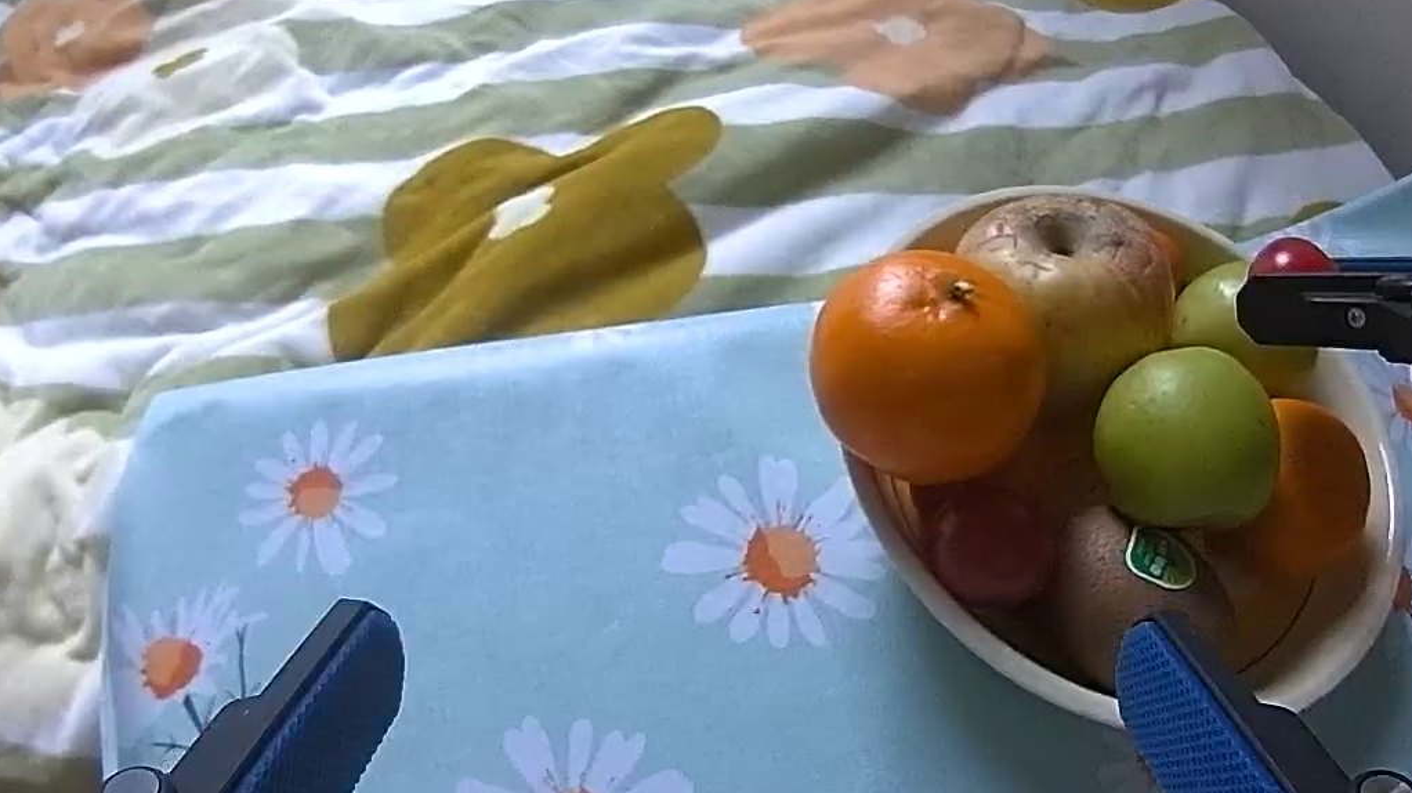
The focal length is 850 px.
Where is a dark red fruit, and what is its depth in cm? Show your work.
Location: (988, 554)
Opposite edges: (991, 486), (991, 605)
Span in pixels = 605 − 486 = 119 px
Actual span ≈ 3.0 cm
Distance = focal length × actual span / span in pixels = 850 × 3.0 / 119 = 21.4 cm
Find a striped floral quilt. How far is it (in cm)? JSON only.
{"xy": [865, 61], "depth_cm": 70.8}
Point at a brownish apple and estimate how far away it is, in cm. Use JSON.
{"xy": [1088, 267], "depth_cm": 22.5}
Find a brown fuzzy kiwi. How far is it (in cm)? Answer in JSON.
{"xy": [1103, 597], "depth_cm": 19.5}
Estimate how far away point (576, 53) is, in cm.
69.6
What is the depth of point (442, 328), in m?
0.495
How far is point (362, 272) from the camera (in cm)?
54.7
